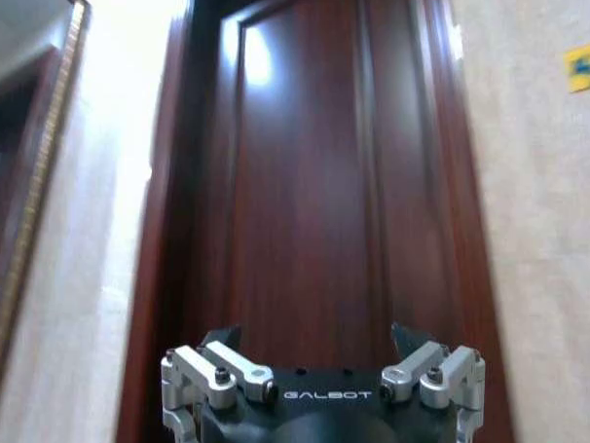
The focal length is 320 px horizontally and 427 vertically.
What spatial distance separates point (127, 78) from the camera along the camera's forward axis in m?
1.069

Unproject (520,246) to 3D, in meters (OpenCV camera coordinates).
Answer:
(0.365, 0.031, 0.505)

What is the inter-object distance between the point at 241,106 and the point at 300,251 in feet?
1.393

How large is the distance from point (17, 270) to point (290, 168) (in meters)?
0.824

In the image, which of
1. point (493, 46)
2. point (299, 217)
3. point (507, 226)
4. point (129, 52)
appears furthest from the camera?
point (129, 52)

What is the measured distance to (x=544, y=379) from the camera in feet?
1.459

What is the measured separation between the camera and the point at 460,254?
1.716 feet

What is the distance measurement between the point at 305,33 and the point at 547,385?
859mm

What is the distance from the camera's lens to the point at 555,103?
549 millimetres

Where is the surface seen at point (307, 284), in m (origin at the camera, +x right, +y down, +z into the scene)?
(0.028, 0.109, 0.736)

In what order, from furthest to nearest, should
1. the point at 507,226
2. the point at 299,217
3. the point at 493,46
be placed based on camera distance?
the point at 299,217
the point at 493,46
the point at 507,226

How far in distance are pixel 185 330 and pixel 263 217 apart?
11.53 inches

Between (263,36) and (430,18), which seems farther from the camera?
(263,36)

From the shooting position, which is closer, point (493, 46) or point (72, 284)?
point (493, 46)

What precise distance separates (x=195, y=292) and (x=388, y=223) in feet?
1.657

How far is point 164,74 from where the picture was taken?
37.28 inches

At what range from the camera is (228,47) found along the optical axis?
1.076 metres

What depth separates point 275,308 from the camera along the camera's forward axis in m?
0.752

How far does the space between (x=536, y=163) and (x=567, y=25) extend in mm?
218

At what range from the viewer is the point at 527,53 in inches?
23.33

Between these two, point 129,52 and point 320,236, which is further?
point 129,52

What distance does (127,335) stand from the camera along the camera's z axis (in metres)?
0.736

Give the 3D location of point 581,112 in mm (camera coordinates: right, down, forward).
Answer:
(485, -138, 530)
